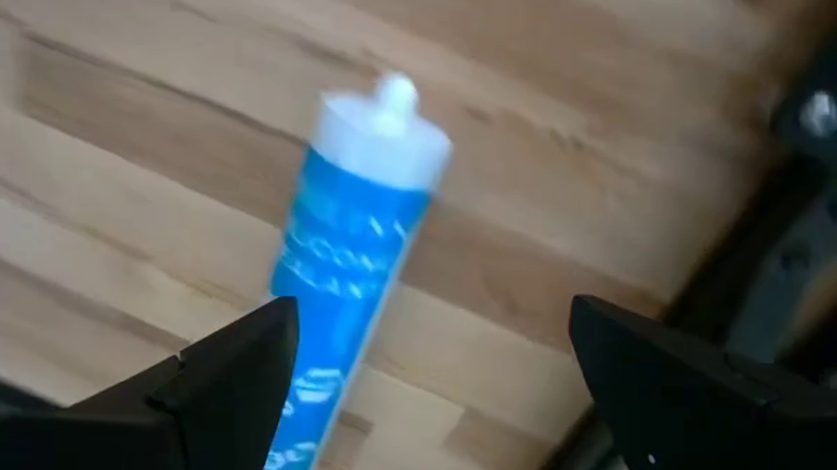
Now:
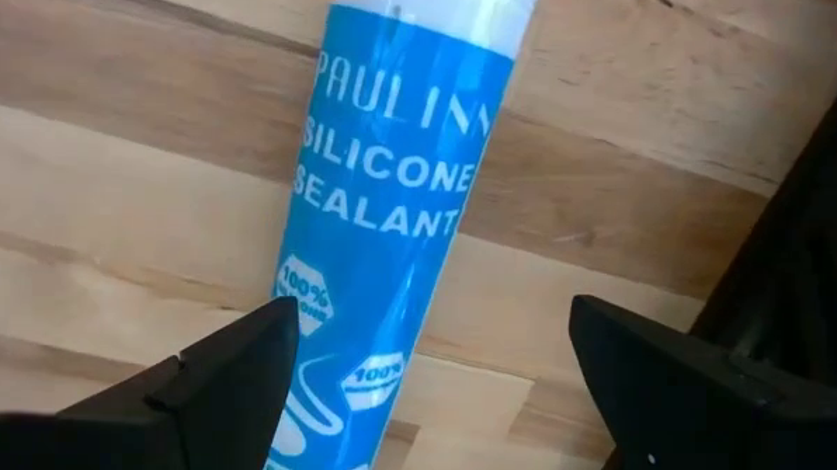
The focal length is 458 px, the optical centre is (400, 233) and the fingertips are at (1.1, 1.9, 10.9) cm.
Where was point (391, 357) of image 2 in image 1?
[330, 371]
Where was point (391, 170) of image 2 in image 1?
[330, 255]
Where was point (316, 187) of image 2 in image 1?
[287, 254]
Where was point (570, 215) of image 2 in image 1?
[497, 286]
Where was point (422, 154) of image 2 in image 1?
[352, 249]
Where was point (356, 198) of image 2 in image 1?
[305, 263]
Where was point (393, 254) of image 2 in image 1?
[333, 306]
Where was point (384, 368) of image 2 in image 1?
[324, 378]
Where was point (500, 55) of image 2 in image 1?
[414, 192]
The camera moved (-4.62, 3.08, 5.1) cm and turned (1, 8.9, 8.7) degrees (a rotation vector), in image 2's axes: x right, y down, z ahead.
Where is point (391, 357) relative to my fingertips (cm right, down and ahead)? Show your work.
In image 1: (330, 371)
Lens distortion: small
Without the rotation = (330, 371) rotated by (-1, -8.9, -8.7) degrees = (278, 399)
Parallax in x = 278 - 391 = -113 px
Pixels from centre = 278 - 400 = -122 px
Depth = (focal length * move right - pixels from centre * move ahead) / parallax = (458 * (-4.62) - (-122) * 5.1) / (-113) = (-2115.96 - (-622.2)) / (-113) = -1493.76 / (-113) = 13.2 cm
Right of the camera = (x - centre x) * depth / focal length = (391 - 400) * 13.2 / 458 = -0.3 cm
Down from the camera = (y - centre y) * depth / focal length = (357 - 233) * 13.2 / 458 = 3.6 cm
Offset = (right, down, depth) - fingertips = (-0.3, 3.6, 13.2) - (1.1, 1.9, 10.9) = (-1.4, 1.7, 2.3) cm
Would the fingertips close on that exact spot? no
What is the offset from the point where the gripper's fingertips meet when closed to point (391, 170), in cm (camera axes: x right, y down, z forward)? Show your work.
In image 1: (330, 255)
Lens distortion: small
Without the rotation = (330, 255) rotated by (-1, -8.9, -8.7) degrees = (260, 280)
Parallax in x = 260 - 391 = -131 px
Pixels from centre = 260 - 400 = -140 px
Depth = (focal length * move right - pixels from centre * move ahead) / parallax = (458 * (-4.62) - (-140) * 5.1) / (-131) = (-2115.96 - (-714)) / (-131) = -1401.96 / (-131) = 10.7 cm
Right of the camera = (x - centre x) * depth / focal length = (391 - 400) * 10.7 / 458 = -0.2 cm
Down from the camera = (y - centre y) * depth / focal length = (170 - 233) * 10.7 / 458 = -1.5 cm
Offset = (right, down, depth) - fingertips = (-0.2, -1.5, 10.7) - (1.1, 1.9, 10.9) = (-1.3, -3.4, -0.2) cm
Would the fingertips close on that exact spot? no
